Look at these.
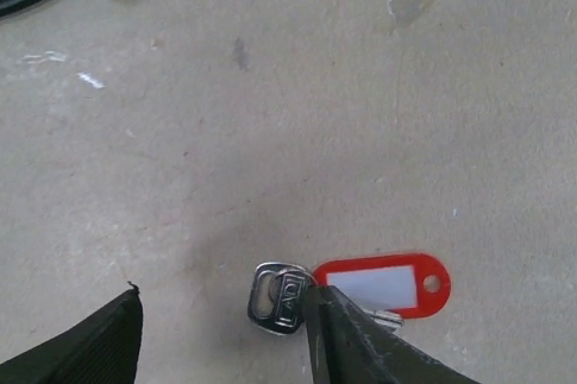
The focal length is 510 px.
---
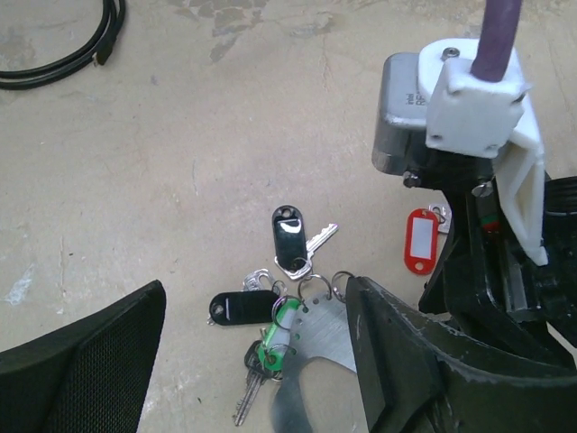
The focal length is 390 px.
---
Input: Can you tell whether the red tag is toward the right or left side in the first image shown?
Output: right
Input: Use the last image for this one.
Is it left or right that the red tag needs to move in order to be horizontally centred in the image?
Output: left
